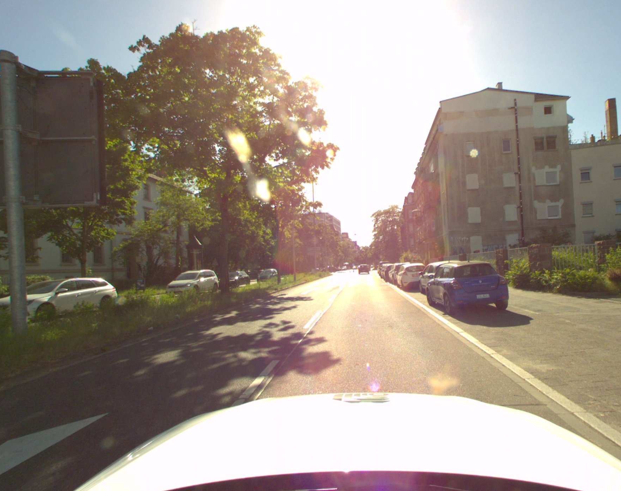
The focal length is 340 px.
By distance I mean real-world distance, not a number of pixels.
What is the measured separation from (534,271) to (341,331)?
32.1 feet

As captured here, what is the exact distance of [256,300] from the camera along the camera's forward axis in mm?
15486

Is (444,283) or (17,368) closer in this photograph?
(17,368)

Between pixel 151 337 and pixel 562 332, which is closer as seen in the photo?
pixel 562 332

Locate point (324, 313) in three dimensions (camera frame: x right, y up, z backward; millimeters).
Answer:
(506, -2121, -10720)

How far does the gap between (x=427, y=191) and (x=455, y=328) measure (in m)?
39.6

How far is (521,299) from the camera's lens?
10.4m

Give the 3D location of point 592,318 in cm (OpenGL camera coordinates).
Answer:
(621, -159, -670)

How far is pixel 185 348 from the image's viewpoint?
677 centimetres

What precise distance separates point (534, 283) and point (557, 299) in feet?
12.2

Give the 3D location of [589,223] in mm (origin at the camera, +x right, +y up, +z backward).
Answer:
(29507, 2335, -32635)

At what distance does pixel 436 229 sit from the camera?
42.8m

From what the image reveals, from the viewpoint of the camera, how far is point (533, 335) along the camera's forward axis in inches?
235

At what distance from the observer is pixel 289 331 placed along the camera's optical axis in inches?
309

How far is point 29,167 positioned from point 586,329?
1160 cm

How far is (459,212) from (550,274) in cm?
2530

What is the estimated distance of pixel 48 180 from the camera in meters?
7.87

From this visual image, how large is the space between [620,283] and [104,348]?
14.2m

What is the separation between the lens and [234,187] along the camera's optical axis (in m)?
16.0

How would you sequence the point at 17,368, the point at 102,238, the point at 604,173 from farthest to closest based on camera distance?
the point at 604,173 → the point at 102,238 → the point at 17,368

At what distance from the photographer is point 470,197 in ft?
116

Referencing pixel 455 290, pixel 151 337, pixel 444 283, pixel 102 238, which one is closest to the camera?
pixel 151 337

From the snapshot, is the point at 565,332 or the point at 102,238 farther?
the point at 102,238
